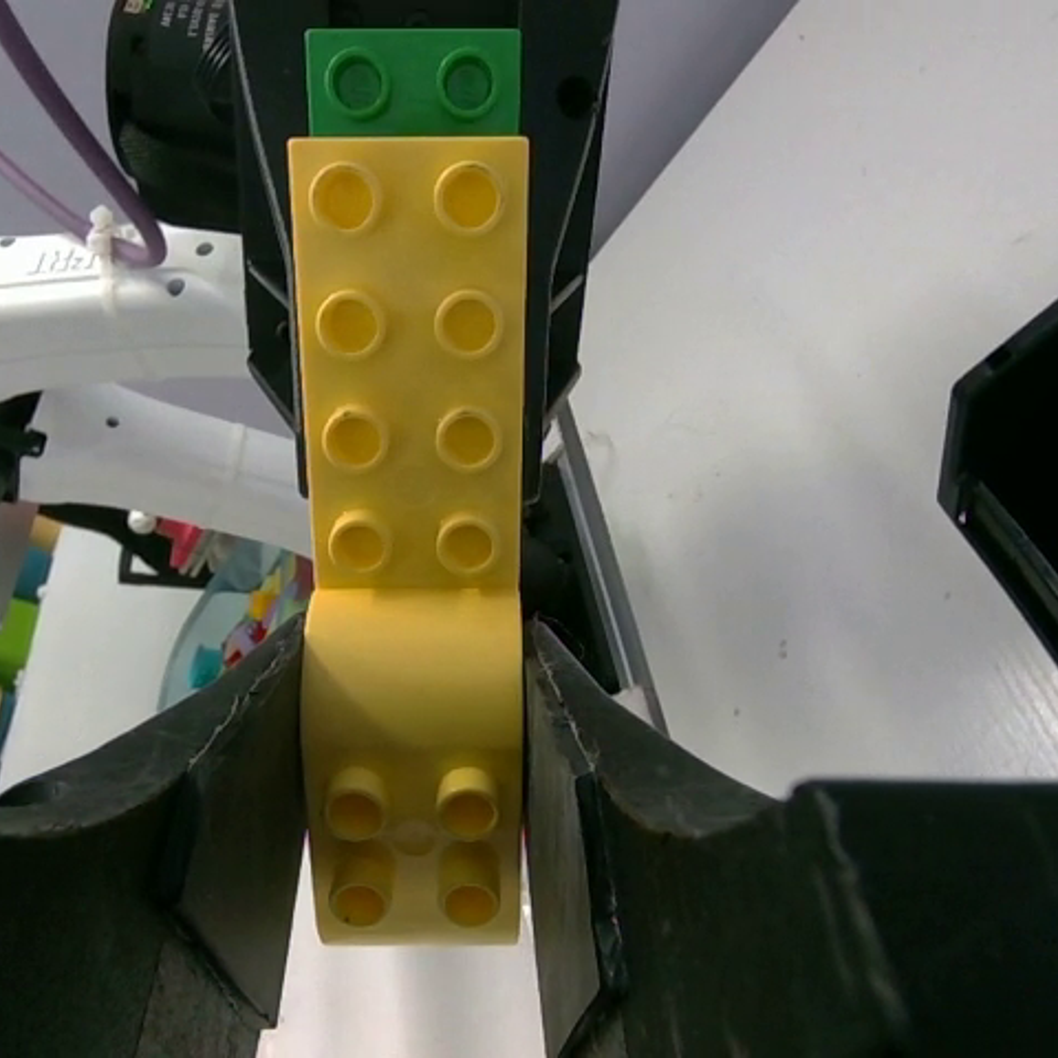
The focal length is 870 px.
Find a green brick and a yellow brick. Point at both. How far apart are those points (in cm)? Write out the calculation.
Green brick: at (413, 84), depth ≈ 12.1 cm
Yellow brick: at (408, 441), depth ≈ 12.2 cm
Difference in the image plane ≈ 5.0 cm
Depth difference = 12.2 − 12.1 = 0.1 cm
Total distance = √(difference in the image plane² + depth difference²) = √(5.0² + 0.1²) = 5.0 cm
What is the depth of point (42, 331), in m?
0.348
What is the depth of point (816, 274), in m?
0.481
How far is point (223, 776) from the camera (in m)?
0.084
